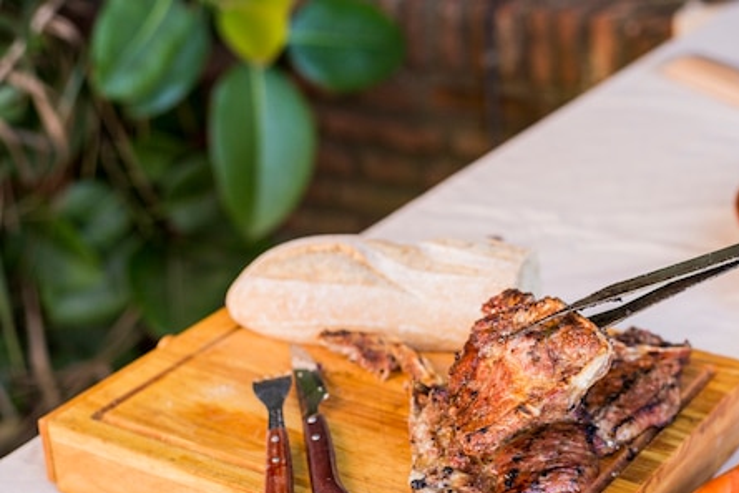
The 3D distance between the steak knife at [318, 439] and the grilled meat at [530, 414] comes to 14 centimetres.
